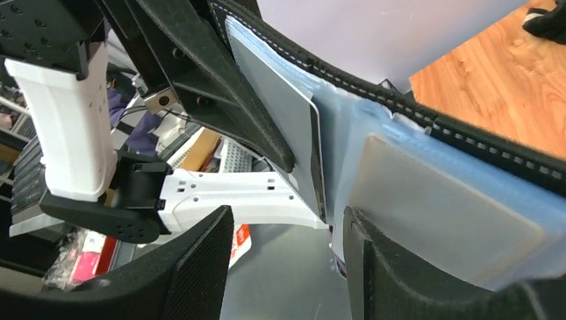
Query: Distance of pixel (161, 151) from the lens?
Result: about 42.8 inches
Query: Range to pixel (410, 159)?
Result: about 4.2 inches
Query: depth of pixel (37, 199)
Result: about 24.1 inches
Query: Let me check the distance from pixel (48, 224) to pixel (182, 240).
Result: about 22.3 inches
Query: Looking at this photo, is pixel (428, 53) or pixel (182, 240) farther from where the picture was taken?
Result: pixel (428, 53)
